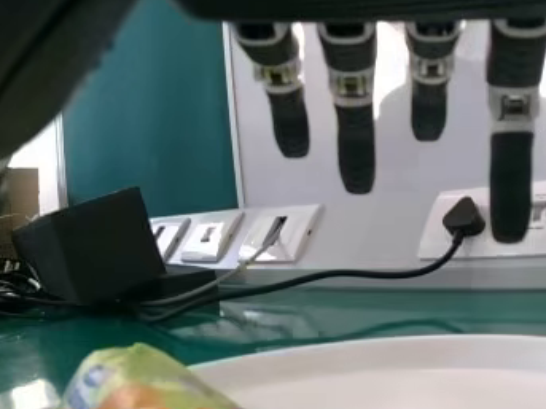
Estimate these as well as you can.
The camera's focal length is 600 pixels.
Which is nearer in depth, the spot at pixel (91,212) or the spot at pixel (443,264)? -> spot at pixel (443,264)
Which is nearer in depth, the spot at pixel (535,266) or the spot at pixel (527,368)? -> spot at pixel (527,368)
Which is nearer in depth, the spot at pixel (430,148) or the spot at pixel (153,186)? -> spot at pixel (430,148)
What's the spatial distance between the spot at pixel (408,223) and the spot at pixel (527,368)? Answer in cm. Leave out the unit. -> 39.9
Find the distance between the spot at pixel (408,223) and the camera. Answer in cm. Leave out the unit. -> 64.1
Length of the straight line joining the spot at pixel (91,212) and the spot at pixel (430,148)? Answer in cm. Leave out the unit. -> 40.3
